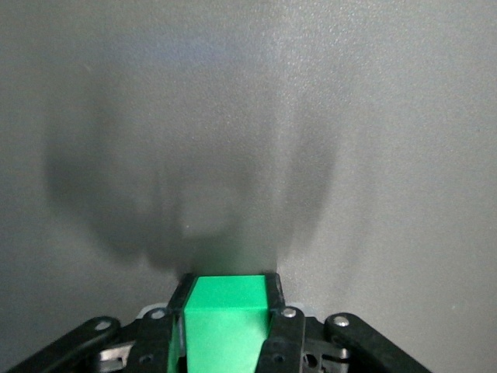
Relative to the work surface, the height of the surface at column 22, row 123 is 0 millimetres.
